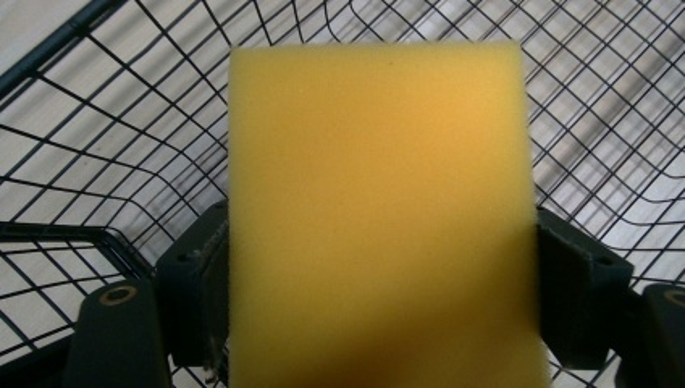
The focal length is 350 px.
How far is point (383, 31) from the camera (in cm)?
14.9
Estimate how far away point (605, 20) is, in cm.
15.1
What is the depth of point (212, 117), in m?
0.144
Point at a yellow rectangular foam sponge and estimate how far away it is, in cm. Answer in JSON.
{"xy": [383, 298], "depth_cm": 7.5}
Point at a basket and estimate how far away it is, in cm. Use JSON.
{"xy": [115, 118], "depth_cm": 9.6}
